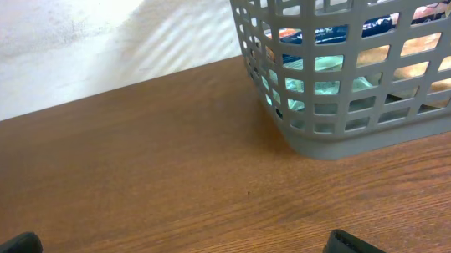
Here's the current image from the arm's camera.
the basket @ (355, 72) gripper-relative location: Right 13cm, up 3cm, forward 15cm
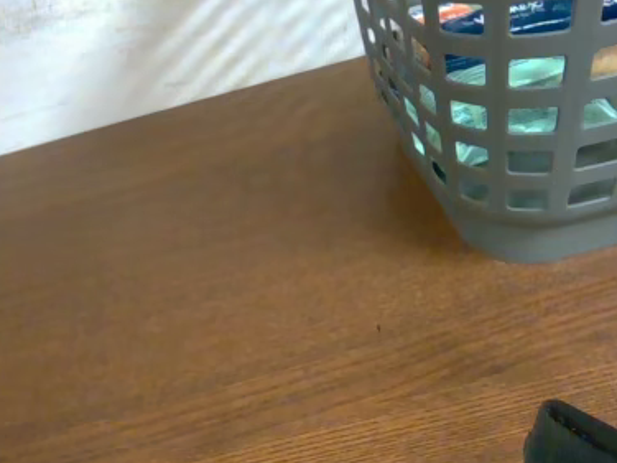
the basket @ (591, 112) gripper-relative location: Right 14cm, up 2cm, forward 17cm
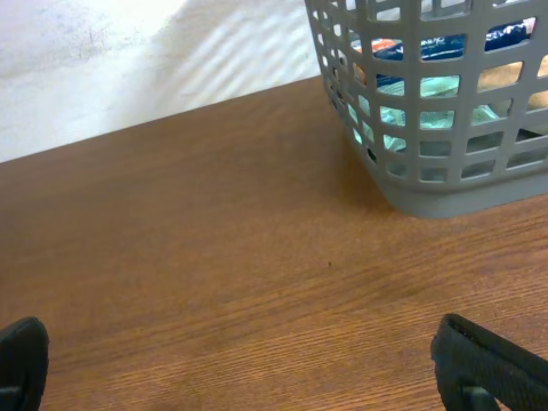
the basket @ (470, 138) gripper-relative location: Right 15cm, up 0cm, forward 18cm
